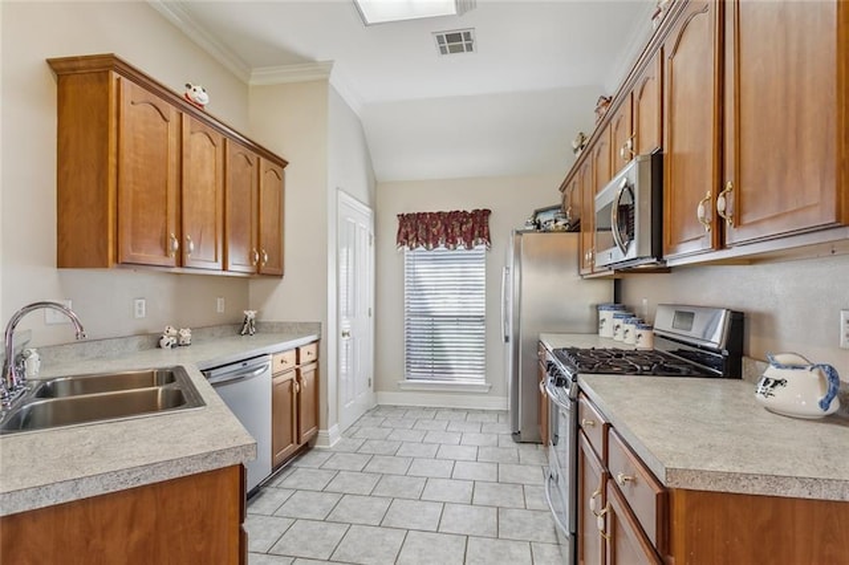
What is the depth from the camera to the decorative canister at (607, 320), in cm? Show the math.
Edge pixels: (611, 303), (611, 337)
Real size across the view ≈ 25.8 cm
Size in the image = 337 − 303 = 34 px
Focal length ≈ 430 px
Depth = focal length × real size ÷ size in the image = 430 × 25.8 ÷ 34 = 326.3 cm
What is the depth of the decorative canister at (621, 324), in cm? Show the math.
Edge pixels: (627, 312), (614, 340)
Real size across the view ≈ 21.2 cm
Size in the image = √((627 − 614)² + (340 − 312)²) = 31 px
Depth = focal length × real size ÷ size in the image = 430 × 21.2 ÷ 31 = 294.1 cm
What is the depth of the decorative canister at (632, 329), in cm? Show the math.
Edge pixels: (634, 317), (626, 343)
Real size across the view ≈ 18.0 cm
Size in the image = √((634 − 626)² + (343 − 317)²) = 27 px
Depth = focal length × real size ÷ size in the image = 430 × 18.0 ÷ 27 = 286.7 cm
